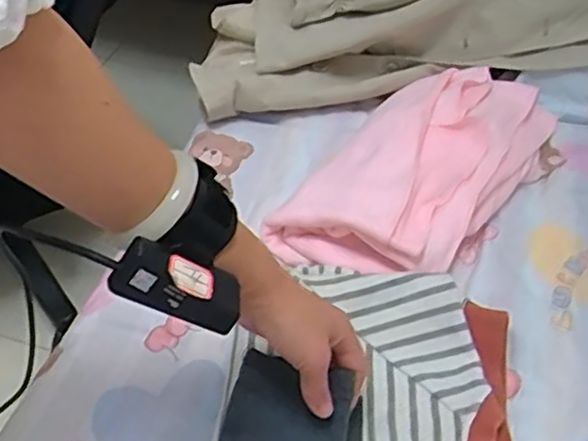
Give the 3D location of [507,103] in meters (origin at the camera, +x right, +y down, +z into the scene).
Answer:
(0.259, -0.142, 0.816)

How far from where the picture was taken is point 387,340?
580 mm

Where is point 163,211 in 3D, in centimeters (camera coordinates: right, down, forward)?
(-7.9, -0.6, 40.8)

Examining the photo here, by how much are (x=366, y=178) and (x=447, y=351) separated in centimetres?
19.0

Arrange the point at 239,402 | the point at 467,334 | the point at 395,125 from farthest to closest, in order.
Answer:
the point at 395,125, the point at 467,334, the point at 239,402

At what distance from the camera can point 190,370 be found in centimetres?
58.3

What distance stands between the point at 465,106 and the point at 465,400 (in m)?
0.352

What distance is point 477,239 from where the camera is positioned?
691 millimetres

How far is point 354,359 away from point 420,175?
23.8cm

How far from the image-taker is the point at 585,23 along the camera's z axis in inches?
33.33

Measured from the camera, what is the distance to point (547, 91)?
2.733 ft

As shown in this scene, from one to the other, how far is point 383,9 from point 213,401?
1.857ft

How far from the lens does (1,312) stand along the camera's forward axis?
3.750 ft

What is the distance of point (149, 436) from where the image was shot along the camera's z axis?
0.545 m

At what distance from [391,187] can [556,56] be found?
354mm

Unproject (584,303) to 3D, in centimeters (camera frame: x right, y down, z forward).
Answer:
(27.2, 7.8, 63.9)

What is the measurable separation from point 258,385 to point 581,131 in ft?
1.802

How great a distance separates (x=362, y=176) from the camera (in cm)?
67.9

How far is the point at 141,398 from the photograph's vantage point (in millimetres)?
566

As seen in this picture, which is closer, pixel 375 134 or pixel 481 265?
pixel 481 265

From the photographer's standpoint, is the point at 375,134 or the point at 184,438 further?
the point at 375,134

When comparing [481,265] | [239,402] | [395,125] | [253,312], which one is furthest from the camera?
[395,125]

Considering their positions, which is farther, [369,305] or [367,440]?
[369,305]
